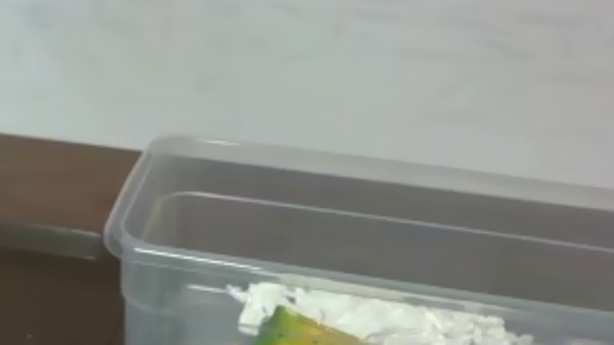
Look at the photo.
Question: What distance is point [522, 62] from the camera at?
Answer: The camera is 57.7 cm from point [522, 62].

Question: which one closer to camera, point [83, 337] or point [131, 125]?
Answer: I'd say point [83, 337].

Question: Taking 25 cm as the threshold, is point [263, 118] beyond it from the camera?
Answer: yes

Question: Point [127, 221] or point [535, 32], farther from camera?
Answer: I think point [535, 32].

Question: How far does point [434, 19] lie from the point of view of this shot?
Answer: It's 56.5 cm away.

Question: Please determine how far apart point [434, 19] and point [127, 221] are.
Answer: Best guess: 35.4 cm.

